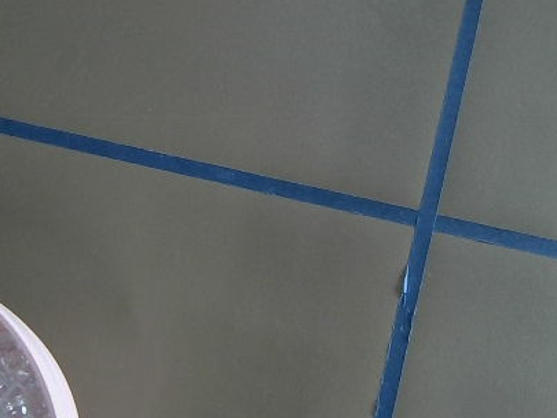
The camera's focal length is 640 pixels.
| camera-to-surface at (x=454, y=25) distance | 39.3 centimeters |
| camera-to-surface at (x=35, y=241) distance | 38.4 centimeters |
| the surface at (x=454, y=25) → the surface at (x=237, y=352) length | 23.7 centimeters |
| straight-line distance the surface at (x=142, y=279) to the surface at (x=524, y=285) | 22.1 centimeters |
